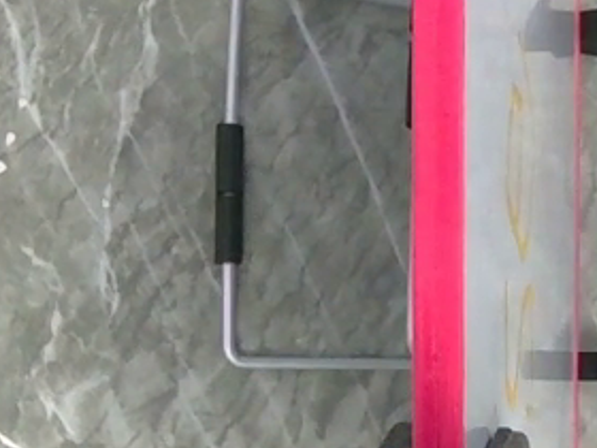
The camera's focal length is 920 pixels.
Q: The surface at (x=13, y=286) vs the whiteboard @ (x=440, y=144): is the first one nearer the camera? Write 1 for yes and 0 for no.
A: 0
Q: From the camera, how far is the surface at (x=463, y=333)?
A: 0.106 m
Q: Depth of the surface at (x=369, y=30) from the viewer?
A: 0.393 m
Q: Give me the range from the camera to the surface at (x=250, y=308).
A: 0.367 m
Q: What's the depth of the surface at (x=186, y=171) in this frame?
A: 0.366 m
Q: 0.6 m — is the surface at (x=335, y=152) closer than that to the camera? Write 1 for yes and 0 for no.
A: 1
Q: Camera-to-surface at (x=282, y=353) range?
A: 0.367 m
